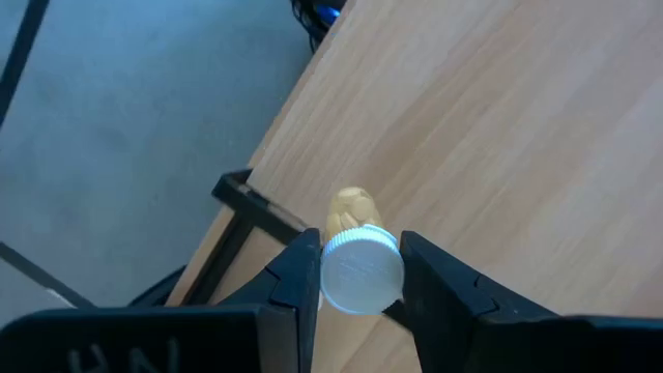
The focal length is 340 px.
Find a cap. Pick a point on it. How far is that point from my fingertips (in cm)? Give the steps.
Where the fingertips would meet: at (365, 248), depth ≈ 11.0 cm
Cap: at (363, 273), depth ≈ 9.7 cm
Ahead = object depth − fingertip depth = 9.7 − 11.0 = -1.3 cm
Right of the fingertips ≈ -0.2 cm
Down from the fingertips ≈ 0.5 cm
Distance = √(ahead² + right² + down²) = √((-1.3)² + (-0.2)² + 0.5²) = 1.4 cm
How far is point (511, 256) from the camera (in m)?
0.172
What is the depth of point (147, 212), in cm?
123.4
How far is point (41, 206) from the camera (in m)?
1.308
